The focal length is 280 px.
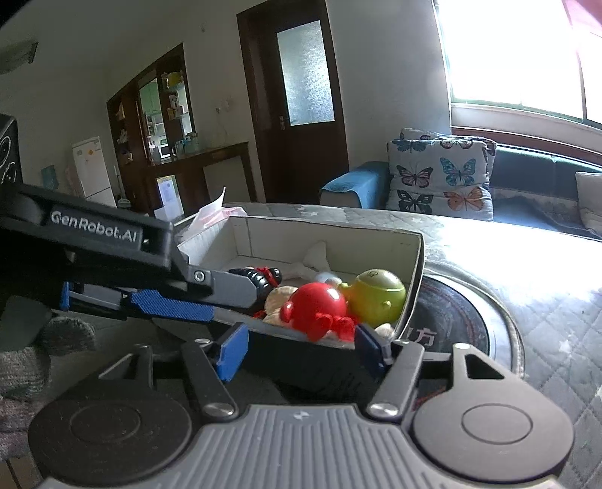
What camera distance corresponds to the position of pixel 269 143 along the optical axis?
7.869 ft

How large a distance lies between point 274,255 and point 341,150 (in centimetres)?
184.0

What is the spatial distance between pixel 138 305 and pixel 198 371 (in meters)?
0.110

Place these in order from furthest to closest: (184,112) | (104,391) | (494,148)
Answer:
(184,112), (494,148), (104,391)

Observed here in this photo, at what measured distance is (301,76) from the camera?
2145 mm

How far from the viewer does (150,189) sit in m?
3.357

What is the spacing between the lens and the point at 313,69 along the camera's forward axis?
2.054 m

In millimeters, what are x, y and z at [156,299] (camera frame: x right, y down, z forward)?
(-93, 24, 162)

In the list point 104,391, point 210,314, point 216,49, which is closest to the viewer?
point 104,391

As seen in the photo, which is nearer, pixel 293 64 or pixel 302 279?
pixel 302 279

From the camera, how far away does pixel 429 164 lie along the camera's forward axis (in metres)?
1.365

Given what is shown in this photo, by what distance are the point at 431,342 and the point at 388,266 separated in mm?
116

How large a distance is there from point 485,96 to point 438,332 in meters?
2.564

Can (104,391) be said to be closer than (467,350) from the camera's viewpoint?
Yes

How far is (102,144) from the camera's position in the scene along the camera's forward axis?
3343 mm

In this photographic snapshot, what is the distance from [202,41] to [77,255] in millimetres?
3097

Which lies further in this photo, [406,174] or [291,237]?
[406,174]

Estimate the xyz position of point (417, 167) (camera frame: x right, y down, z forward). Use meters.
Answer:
(0.651, -0.522, 1.408)

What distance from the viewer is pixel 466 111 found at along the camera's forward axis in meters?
1.779

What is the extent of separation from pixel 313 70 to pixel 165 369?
2.633 metres

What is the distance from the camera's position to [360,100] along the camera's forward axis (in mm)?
1737

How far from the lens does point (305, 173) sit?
244.3 centimetres

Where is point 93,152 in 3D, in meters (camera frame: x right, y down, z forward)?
(-2.971, -1.566, 2.970)
